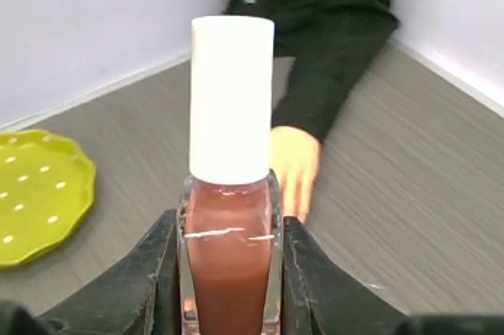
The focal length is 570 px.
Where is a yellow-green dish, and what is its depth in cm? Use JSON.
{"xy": [6, 196], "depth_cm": 63.7}
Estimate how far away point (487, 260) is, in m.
0.601
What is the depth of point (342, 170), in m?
0.685
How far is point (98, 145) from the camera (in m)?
0.706
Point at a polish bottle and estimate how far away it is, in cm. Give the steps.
Pixel: (230, 218)
Edges: (185, 189), (278, 189)
Apparent size = 278 - 185 = 93 px
Real size ≈ 1.9 cm
Distance = focal length × real size / apparent size = 570 × 1.9 / 93 = 11.6 cm
